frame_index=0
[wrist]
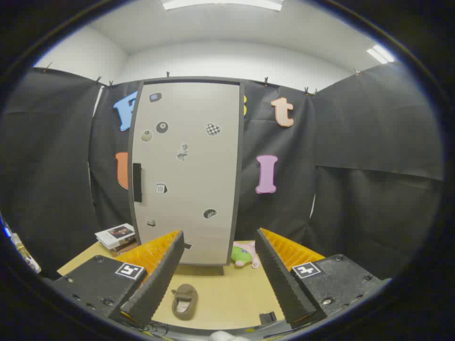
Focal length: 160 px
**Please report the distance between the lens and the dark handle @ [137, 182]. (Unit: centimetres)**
46.5

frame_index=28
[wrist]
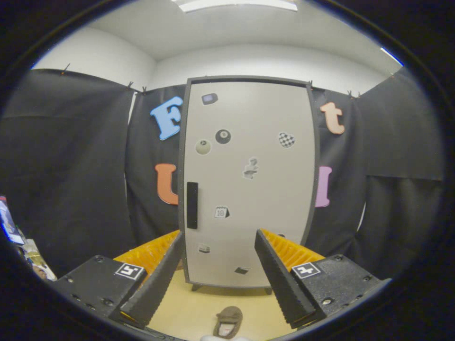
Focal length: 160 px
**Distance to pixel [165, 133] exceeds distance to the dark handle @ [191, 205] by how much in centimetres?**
60.0

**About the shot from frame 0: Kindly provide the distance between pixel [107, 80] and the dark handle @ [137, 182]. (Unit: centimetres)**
137.9

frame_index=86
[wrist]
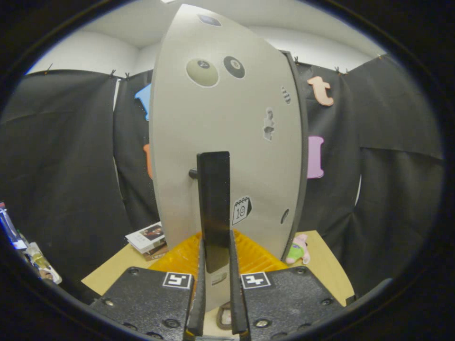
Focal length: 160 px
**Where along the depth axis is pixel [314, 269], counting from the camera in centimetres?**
47.9

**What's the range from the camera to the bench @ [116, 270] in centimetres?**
43.8

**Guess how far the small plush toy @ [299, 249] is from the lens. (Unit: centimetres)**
56.1

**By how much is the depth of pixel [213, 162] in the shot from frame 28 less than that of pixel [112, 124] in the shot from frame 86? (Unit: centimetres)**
47.7

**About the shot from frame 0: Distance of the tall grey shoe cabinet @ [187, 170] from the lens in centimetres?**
48.9

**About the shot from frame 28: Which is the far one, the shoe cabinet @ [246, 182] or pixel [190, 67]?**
pixel [190, 67]

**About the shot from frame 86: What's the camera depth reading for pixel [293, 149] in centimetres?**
32.3

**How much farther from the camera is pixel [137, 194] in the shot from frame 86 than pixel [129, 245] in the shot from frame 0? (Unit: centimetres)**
30.0

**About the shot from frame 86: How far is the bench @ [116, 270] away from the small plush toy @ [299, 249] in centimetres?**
87.1

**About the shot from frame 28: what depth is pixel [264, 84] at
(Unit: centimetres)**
39.2

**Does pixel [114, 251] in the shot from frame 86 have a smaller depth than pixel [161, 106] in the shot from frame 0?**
No

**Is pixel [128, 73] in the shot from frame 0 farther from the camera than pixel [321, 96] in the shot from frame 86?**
Yes

